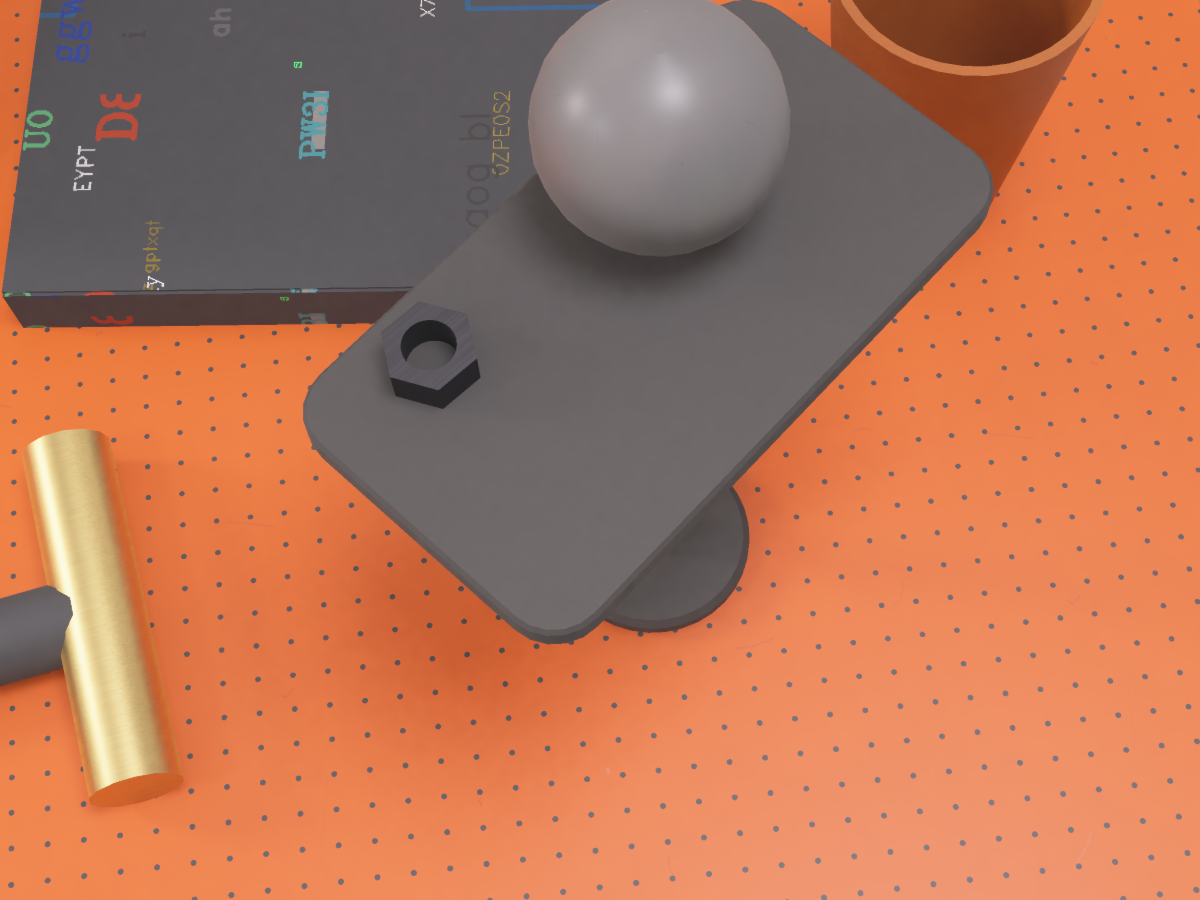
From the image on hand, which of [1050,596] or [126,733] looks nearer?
[126,733]

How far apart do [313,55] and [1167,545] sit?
0.314m

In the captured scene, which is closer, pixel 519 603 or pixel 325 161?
pixel 519 603

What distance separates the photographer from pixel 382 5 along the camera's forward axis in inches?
24.56

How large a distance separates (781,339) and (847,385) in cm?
17.8

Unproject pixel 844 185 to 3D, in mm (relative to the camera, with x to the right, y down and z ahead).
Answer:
(56, -61, 432)

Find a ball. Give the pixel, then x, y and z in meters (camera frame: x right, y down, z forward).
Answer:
(659, 125), at (0.012, -0.066, 0.378)

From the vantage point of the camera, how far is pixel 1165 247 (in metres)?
0.608

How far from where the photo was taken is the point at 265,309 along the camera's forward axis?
23.37 inches

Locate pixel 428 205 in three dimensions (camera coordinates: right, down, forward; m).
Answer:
(-0.054, -0.078, 0.593)

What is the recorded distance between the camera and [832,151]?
1.429 ft

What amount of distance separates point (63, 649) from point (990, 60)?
336 millimetres

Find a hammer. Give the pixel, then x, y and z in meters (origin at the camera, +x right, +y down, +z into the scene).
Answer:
[92,621], at (-0.146, 0.049, 0.537)

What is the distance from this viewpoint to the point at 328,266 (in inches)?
23.05

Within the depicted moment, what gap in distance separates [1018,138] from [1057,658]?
0.154 meters

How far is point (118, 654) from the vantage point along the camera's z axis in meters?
0.534

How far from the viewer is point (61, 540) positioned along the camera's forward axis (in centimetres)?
54.8

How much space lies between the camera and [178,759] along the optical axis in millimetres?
534
